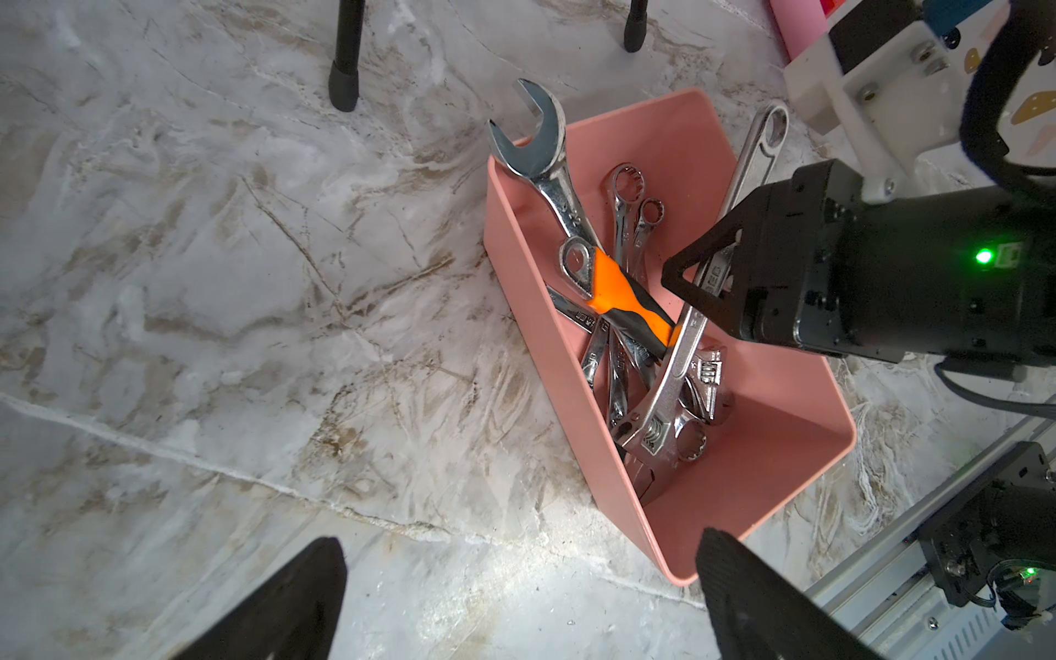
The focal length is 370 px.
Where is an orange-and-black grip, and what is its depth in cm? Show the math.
Position in the image: (621, 301)
Edge pixels: (612, 324), (642, 286)
Size in pixels = √((642 − 612)² + (324 − 286)²) = 48 px
Actual size ≈ 2.6 cm
Distance = focal length × actual size / size in pixels = 370 × 2.6 / 48 = 20.0 cm
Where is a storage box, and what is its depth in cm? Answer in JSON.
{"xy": [786, 434], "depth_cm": 24.8}
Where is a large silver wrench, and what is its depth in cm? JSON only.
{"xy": [643, 436], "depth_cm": 23.6}
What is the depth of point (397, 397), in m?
0.239
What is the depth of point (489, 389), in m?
0.256
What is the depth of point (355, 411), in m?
0.232
